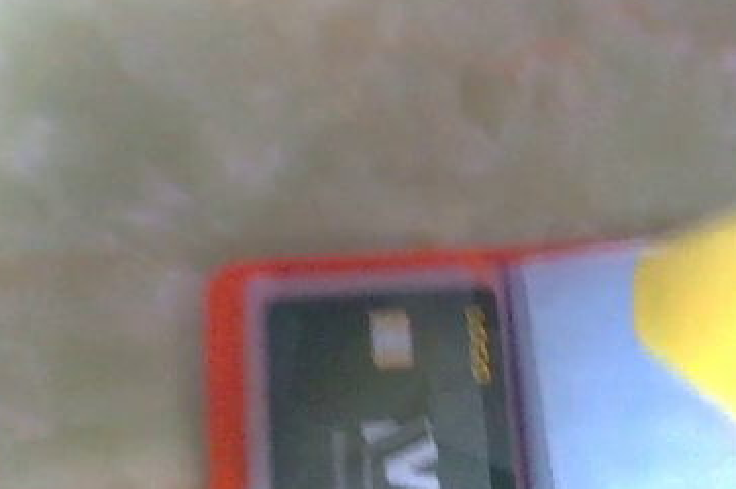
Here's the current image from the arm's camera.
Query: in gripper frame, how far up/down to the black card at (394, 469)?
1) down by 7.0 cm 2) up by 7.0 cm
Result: 1
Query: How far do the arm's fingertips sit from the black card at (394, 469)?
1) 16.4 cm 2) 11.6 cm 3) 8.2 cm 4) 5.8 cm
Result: 3
